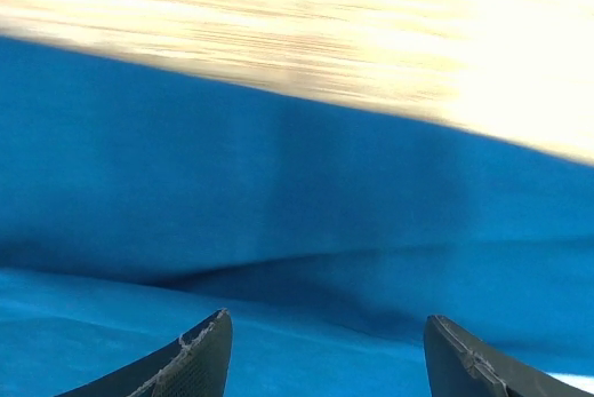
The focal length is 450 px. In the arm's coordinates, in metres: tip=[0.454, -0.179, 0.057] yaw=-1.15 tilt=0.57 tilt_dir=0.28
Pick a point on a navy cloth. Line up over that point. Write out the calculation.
Navy cloth: pixel (149, 198)
Going straight down, the gripper lands at: (324, 282)
Offset right in the picture ~ -0.066 m
Offset up in the picture ~ 0.037 m
Picture right, in the arm's axes = (cos(yaw), sin(yaw)) = (cos(-1.15), sin(-1.15)) = (0.408, -0.913)
Picture up, in the arm's axes = (-sin(yaw), cos(yaw)) = (0.913, 0.408)
Move = offset right * picture right + offset up * picture up = -0.066 * (0.408, -0.913) + 0.037 * (0.913, 0.408) = (0.007, 0.075) m
New position = tip + move = (0.454, -0.179) + (0.007, 0.075) = (0.461, -0.104) m
Length of the move = sqrt(0.007**2 + 0.075**2) = 0.075 m
Lined up before moving (within 0.02 m)? 0.075 >= 0.02, so no
